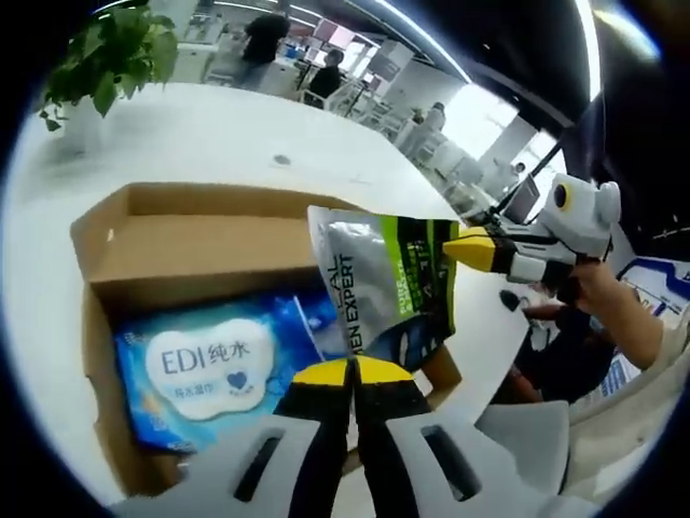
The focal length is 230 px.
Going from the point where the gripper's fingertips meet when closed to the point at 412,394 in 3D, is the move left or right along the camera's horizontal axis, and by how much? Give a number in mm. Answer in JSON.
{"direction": "right", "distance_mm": 25}

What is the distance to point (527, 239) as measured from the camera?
0.18 metres

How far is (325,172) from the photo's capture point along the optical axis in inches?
19.60

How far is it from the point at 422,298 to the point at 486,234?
8.8cm

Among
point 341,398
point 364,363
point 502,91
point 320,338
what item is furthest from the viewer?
point 502,91

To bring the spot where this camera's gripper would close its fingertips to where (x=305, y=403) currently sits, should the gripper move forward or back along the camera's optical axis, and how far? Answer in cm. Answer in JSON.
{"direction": "back", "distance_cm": 5.7}

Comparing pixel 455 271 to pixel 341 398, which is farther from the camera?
pixel 455 271

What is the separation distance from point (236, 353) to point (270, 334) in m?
0.03

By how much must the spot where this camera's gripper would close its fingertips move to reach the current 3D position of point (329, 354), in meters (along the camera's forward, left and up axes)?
(0.061, 0.018, -0.034)

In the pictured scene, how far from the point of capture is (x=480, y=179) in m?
4.11

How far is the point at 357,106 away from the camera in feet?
11.51

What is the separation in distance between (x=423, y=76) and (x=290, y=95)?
15.042ft

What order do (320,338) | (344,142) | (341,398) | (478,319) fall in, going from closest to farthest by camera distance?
(341,398) → (320,338) → (478,319) → (344,142)

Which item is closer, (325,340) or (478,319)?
(325,340)

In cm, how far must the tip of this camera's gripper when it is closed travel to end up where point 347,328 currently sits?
1.0

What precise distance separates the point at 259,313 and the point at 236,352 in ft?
0.13

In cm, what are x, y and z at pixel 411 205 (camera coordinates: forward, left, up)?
(63.2, -16.6, 14.9)

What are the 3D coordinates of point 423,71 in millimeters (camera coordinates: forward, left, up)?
(4545, -1929, 5133)

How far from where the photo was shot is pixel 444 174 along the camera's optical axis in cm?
473.3

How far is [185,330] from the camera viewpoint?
0.14 m

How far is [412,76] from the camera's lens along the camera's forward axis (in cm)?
476.6

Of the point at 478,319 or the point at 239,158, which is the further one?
the point at 478,319

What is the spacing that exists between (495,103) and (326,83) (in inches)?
167.95

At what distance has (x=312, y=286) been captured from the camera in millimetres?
209

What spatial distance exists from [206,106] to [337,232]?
0.67 m

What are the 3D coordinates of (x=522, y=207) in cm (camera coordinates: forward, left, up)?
(82.1, -77.6, 22.7)

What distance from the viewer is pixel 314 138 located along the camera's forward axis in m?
0.60
